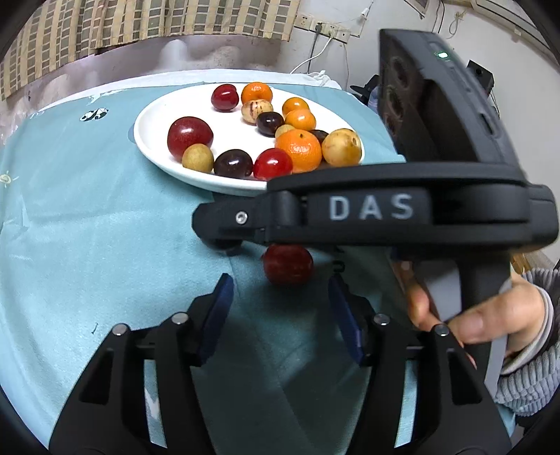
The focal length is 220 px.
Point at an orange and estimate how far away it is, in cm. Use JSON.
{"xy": [255, 90], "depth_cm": 25.2}
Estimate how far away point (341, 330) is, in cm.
8.9
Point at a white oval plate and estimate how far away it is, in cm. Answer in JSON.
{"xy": [232, 131], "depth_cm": 23.2}
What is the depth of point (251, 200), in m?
0.093
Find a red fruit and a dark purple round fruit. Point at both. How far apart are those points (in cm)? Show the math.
Red fruit: at (187, 131), depth ≈ 15.2 cm
Dark purple round fruit: at (234, 163), depth ≈ 15.4 cm
Difference across the image ≈ 5.0 cm
Depth difference = 15.4 - 15.2 = 0.2 cm
Straight-line distance = √(difference across the image² + depth difference²) = √(5.0² + 0.2²) = 5.0 cm
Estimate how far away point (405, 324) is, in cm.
12.4
